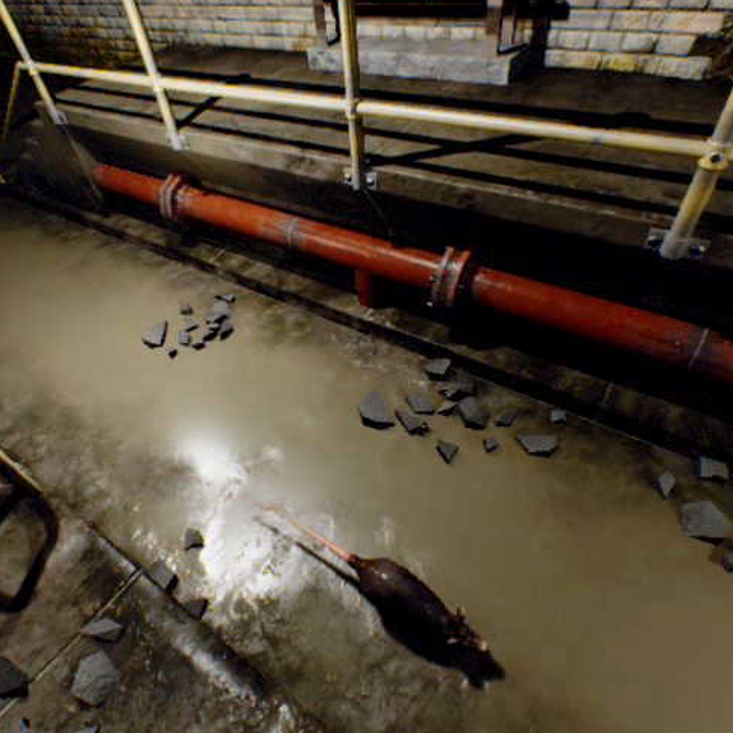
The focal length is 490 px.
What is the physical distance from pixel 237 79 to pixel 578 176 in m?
2.42

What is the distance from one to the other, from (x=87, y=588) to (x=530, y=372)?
84.2 inches

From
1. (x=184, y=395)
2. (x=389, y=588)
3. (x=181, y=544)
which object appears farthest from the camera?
(x=184, y=395)

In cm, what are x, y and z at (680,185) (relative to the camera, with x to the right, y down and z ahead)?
(113, -66, 186)

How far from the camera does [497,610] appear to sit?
1.85 meters

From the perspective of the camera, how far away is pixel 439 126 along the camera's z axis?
7.82ft

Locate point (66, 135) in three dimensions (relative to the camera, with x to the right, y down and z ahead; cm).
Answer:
(-218, -167, 329)

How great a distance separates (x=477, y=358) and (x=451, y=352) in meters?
0.14

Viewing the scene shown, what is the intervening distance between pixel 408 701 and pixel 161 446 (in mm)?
1562

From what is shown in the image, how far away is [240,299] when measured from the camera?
3158 millimetres

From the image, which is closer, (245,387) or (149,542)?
(149,542)

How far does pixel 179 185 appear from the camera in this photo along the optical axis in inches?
121

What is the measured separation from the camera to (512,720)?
5.36 ft

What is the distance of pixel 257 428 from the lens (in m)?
2.44

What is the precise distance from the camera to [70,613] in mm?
1747

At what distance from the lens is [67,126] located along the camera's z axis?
128 inches

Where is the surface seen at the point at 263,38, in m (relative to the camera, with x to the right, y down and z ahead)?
(-0.79, -2.49, 3.56)

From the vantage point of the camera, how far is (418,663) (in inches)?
68.6

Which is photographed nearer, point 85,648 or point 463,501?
point 85,648

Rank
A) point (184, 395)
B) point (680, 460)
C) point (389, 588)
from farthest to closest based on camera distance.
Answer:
1. point (184, 395)
2. point (680, 460)
3. point (389, 588)

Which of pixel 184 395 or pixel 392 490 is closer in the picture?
pixel 392 490

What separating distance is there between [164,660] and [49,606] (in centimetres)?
53

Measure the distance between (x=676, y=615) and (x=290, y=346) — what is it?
6.81ft
